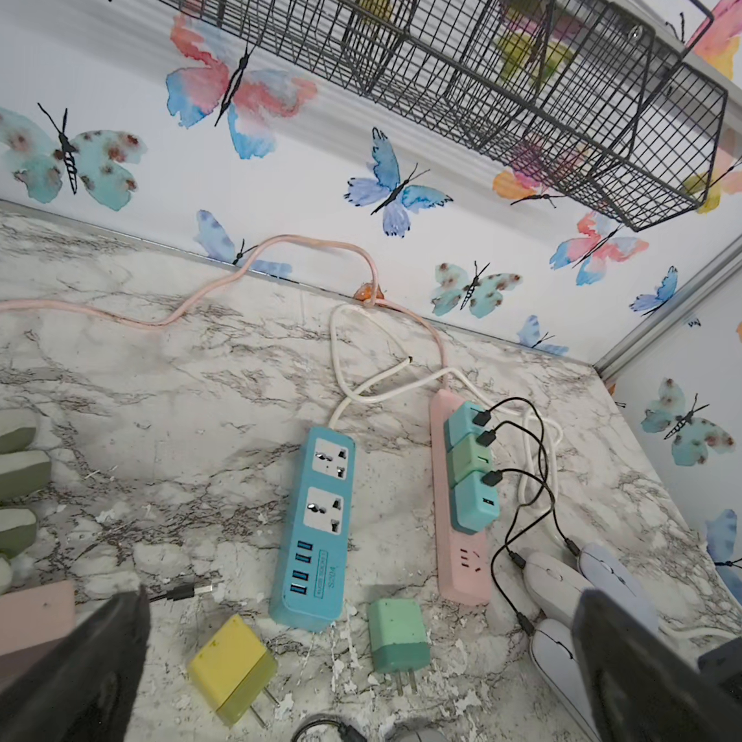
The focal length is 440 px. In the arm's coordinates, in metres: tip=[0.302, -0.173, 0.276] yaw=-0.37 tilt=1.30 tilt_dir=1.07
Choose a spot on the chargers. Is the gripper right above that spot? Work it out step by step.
Chargers: at (231, 669)
Going straight down, the gripper lands: below the image
Gap right in the image ≈ 0.030 m
Gap up in the image ≈ 0.039 m
Image right, in the arm's axes = (cos(yaw), sin(yaw)) = (cos(-0.37), sin(-0.37)) = (0.932, -0.362)
Image up, in the arm's axes = (-sin(yaw), cos(yaw)) = (0.362, 0.932)
Move = gap right · image right + gap up · image up = 0.030 · (0.932, -0.362) + 0.039 · (0.362, 0.932) = (0.042, 0.025) m
Goal = tip + move = (0.302, -0.173) + (0.042, 0.025) = (0.344, -0.148) m
Distance to move = √(0.042² + 0.025²) = 0.049 m
Lined up (within 0.02 m)? 0.049 ≥ 0.02, so no
